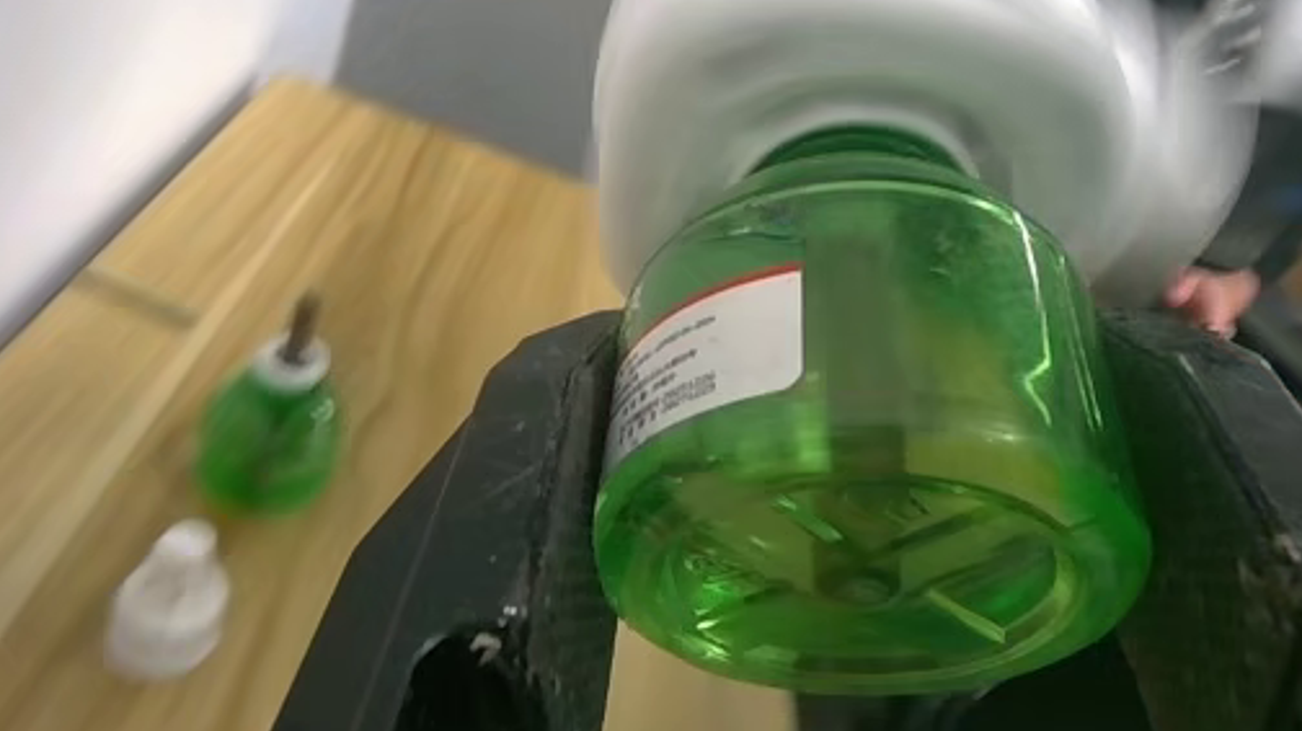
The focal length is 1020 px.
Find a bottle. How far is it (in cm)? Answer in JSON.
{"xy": [869, 424], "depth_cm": 6.4}
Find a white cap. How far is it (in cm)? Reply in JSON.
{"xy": [166, 600], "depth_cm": 26.1}
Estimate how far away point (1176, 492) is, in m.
0.071
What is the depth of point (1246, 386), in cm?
7.3
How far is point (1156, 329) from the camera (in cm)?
8.1
